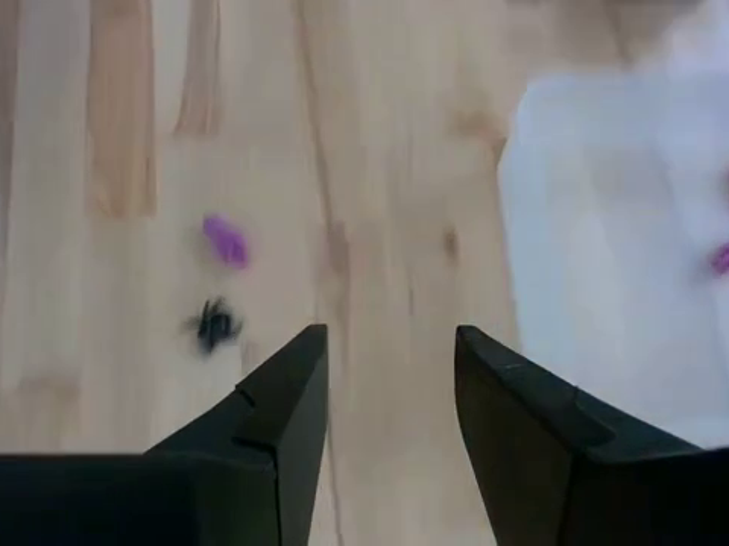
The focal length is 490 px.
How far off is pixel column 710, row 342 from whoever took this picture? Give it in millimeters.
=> 287 mm
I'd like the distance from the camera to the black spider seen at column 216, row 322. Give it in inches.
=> 10.8 in
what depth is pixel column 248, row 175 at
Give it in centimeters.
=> 29.7 cm
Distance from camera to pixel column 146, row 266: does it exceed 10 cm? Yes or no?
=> Yes
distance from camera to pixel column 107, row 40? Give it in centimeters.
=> 31.5 cm
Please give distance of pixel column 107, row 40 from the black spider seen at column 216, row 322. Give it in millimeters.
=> 203 mm
